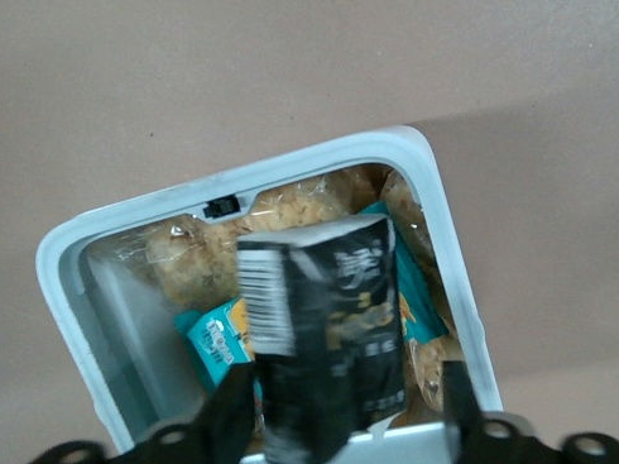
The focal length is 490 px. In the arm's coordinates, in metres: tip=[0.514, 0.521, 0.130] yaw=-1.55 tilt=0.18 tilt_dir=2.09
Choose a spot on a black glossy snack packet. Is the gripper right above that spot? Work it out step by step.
Black glossy snack packet: pixel (324, 341)
Going straight down, the gripper lands at: (347, 382)
Gap right in the picture ≈ -0.003 m
Gap up in the picture ≈ 0.023 m
Picture right, in the arm's axes = (cos(yaw), sin(yaw)) = (cos(-1.55), sin(-1.55)) = (0.021, -1.000)
Picture up, in the arm's axes = (-sin(yaw), cos(yaw)) = (1.000, 0.021)
Move = gap right × picture right + gap up × picture up = -0.003 × (0.021, -1.000) + 0.023 × (1.000, 0.021) = (0.023, 0.003) m
New position = tip + move = (0.514, 0.521) + (0.023, 0.003) = (0.537, 0.524) m
Length of the move = √(0.023² + 0.003²) = 0.023 m
Lined up (within 0.02 m)? 0.023 ≥ 0.02, so no
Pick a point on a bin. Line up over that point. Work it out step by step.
Bin: pixel (63, 278)
Going straight down, the gripper lands at: (347, 382)
Gap right in the picture ≈ -0.103 m
Gap up in the picture ≈ 0.031 m
Picture right, in the arm's axes = (cos(yaw), sin(yaw)) = (cos(-1.55), sin(-1.55)) = (0.021, -1.000)
Picture up, in the arm's axes = (-sin(yaw), cos(yaw)) = (1.000, 0.021)
Move = gap right × picture right + gap up × picture up = -0.103 × (0.021, -1.000) + 0.031 × (1.000, 0.021) = (0.029, 0.104) m
New position = tip + move = (0.514, 0.521) + (0.029, 0.104) = (0.543, 0.625) m
Length of the move = √(0.029² + 0.104²) = 0.108 m
Lined up to begin with (within 0.02 m)? 0.108 ≥ 0.02, so no
